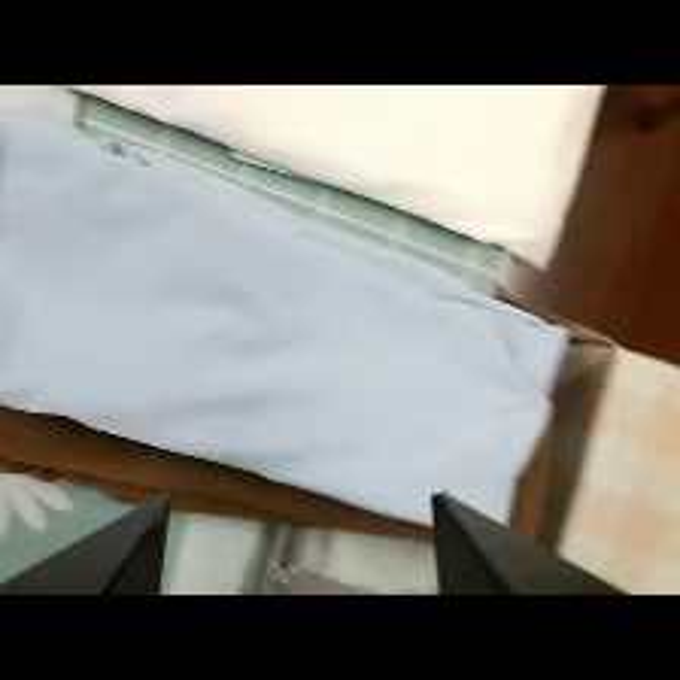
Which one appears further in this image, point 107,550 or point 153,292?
point 153,292

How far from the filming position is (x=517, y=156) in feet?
1.52

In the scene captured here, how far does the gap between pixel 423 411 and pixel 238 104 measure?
221 millimetres

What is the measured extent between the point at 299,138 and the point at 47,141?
14.9 centimetres

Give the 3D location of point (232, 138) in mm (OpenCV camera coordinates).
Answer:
(-38, -144, 418)

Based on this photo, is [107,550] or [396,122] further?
[396,122]

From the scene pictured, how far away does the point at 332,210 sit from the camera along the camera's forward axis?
44.7 cm

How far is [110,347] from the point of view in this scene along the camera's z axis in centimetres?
39.8

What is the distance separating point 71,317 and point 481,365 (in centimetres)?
25.0

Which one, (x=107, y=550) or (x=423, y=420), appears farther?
(x=423, y=420)

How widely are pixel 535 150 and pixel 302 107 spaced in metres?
0.16

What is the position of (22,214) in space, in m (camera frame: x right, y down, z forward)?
(-0.151, -0.091, 0.385)

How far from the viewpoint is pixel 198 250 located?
39.9cm

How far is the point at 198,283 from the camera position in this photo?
15.81 inches

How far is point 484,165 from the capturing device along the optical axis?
46.0 cm

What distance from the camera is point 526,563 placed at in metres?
0.15

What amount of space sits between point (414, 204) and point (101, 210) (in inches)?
7.72

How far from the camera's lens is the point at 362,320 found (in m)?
0.42

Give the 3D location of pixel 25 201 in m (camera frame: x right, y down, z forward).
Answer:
(-0.149, -0.097, 0.385)

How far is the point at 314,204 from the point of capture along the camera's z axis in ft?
1.47

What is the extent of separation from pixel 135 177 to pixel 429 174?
0.19m
